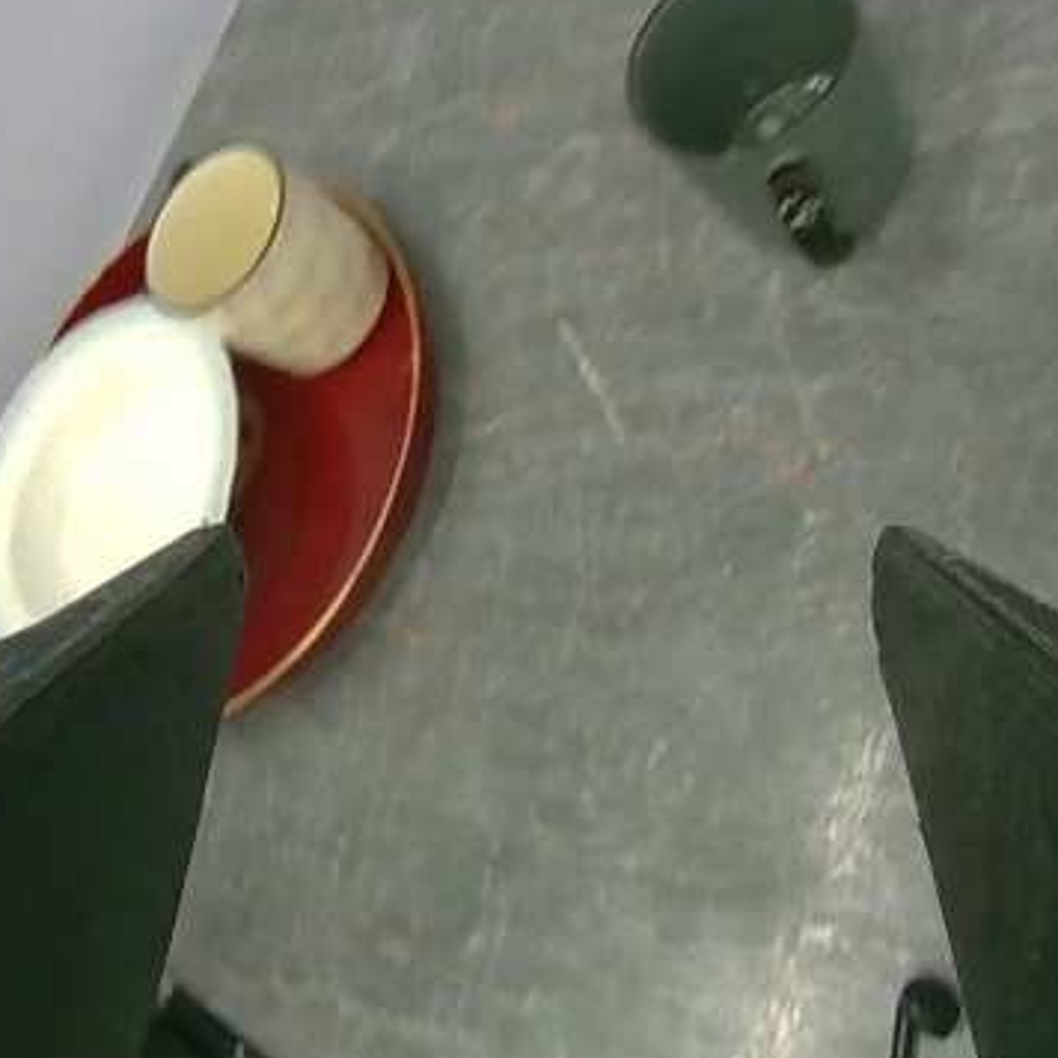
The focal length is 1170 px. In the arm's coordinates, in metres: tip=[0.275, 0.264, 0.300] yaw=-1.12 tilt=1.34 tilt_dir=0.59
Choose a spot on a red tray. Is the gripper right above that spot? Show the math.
Red tray: pixel (334, 462)
Where the gripper would land: (1010, 776)
Gap right in the image ≈ -0.292 m
Gap up in the image ≈ 0.164 m
Image right, in the arm's axes = (cos(yaw), sin(yaw)) = (cos(-1.12), sin(-1.12)) = (0.436, -0.900)
Image up, in the arm's axes = (-sin(yaw), cos(yaw)) = (0.900, 0.436)
Move = gap right × image right + gap up × image up = -0.292 × (0.436, -0.900) + 0.164 × (0.900, 0.436) = (0.020, 0.334) m
Goal = tip + move = (0.275, 0.264) + (0.020, 0.334) = (0.295, 0.598) m
Length of the move = √(0.020² + 0.334²) = 0.335 m
Lined up (within 0.02 m)? 0.335 ≥ 0.02, so no
